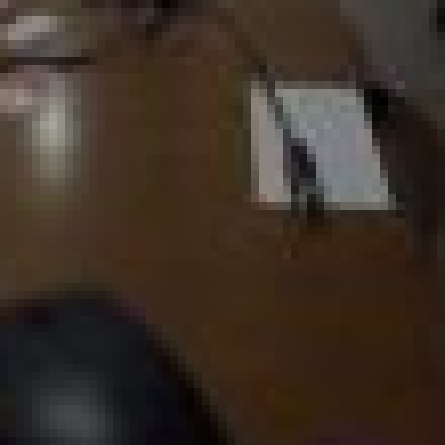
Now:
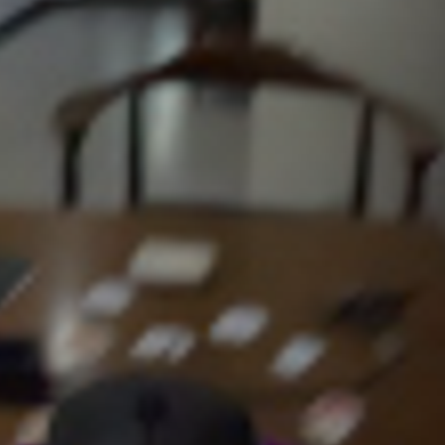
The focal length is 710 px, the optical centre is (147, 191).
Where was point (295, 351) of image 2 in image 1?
[29, 22]
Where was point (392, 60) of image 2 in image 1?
out of view
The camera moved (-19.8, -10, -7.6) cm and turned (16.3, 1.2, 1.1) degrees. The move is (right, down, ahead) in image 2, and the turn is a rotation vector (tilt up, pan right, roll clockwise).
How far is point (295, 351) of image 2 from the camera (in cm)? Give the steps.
Match in image 1: (29, 22)
Lens distortion: too large to triangulate
Estimated depth ≈ 52.6 cm
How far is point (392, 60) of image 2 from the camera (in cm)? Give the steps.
Match in image 1: out of view, so can't triangulate
Estimated depth ≈ 148.5 cm
